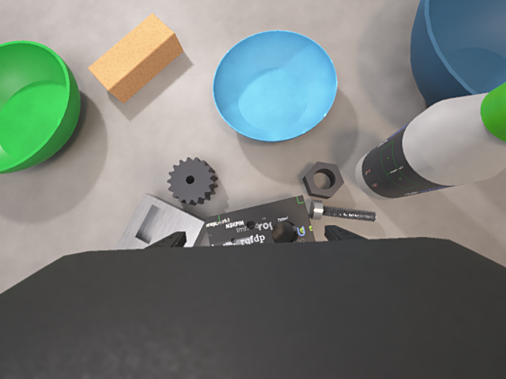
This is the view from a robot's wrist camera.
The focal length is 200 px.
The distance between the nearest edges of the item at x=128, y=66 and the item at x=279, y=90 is 73 mm.
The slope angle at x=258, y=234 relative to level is 0 degrees.
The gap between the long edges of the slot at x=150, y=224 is 17 mm.
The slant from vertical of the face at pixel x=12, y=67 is 38 degrees.
